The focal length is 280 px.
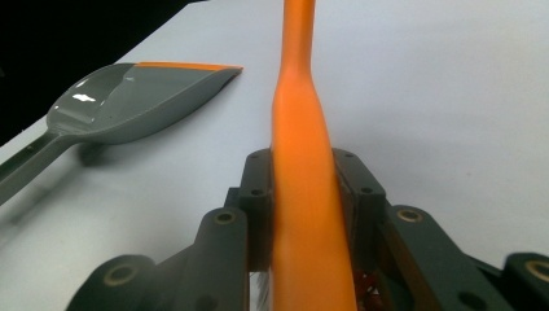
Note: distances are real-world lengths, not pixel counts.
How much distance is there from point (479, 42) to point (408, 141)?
0.374 feet

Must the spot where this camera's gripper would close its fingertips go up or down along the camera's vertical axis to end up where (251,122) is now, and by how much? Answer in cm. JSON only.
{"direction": "up", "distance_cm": 3.2}

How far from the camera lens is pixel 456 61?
0.20 m

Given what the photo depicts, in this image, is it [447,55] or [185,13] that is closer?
[447,55]

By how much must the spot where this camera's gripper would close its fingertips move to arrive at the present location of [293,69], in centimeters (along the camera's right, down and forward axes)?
(-0.1, -4.3, 0.8)

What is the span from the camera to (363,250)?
0.08 metres

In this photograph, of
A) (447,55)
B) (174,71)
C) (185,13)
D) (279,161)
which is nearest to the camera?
(279,161)

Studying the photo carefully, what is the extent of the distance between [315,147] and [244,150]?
4.64 inches

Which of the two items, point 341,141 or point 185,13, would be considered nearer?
point 341,141

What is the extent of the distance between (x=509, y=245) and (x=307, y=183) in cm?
9.9

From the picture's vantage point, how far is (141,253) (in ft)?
0.56

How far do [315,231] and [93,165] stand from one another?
249 mm

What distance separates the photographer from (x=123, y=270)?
59 millimetres

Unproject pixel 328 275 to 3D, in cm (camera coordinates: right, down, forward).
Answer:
(1.3, 3.0, 7.0)

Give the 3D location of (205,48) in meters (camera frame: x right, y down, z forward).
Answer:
(-0.087, -0.134, 0.354)

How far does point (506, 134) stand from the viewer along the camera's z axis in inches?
6.02

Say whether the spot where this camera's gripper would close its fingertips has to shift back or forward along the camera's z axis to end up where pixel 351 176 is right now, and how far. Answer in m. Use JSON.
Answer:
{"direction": "back", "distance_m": 0.028}

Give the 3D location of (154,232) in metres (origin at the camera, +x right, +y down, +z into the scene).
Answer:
(-0.077, 0.050, 0.180)

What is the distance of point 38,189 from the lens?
0.25 metres

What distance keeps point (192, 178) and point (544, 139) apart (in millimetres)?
209

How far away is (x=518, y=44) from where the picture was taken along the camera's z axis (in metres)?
0.20

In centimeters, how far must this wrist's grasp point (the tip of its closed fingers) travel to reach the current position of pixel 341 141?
8.2

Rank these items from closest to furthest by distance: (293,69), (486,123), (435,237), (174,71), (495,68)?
(435,237)
(293,69)
(486,123)
(495,68)
(174,71)

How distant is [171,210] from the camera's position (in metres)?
0.19

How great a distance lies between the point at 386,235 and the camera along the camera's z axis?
0.225ft

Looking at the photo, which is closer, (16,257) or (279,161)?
(279,161)

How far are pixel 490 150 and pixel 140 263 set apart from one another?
6.73 inches
